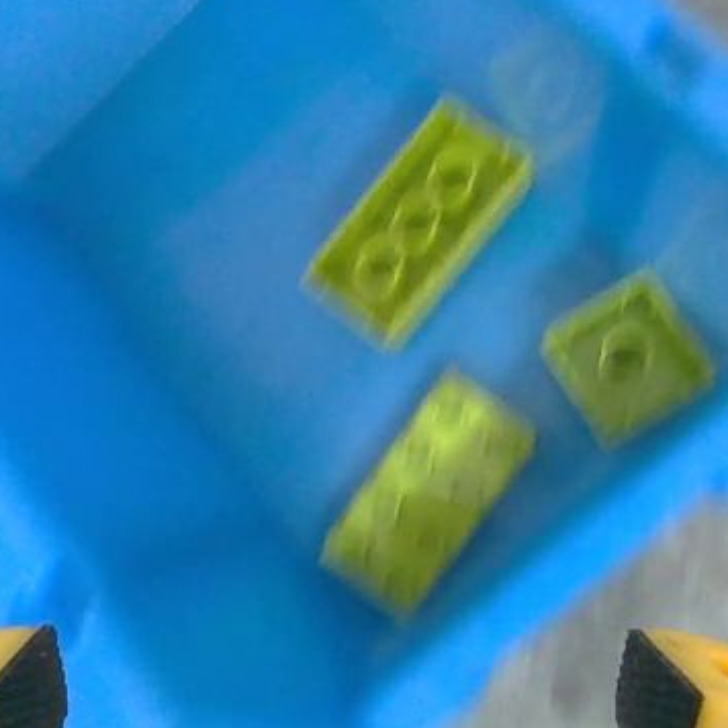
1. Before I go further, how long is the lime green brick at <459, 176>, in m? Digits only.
0.068
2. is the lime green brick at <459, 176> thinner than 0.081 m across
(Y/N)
Y.
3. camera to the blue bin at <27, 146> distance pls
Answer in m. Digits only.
0.273
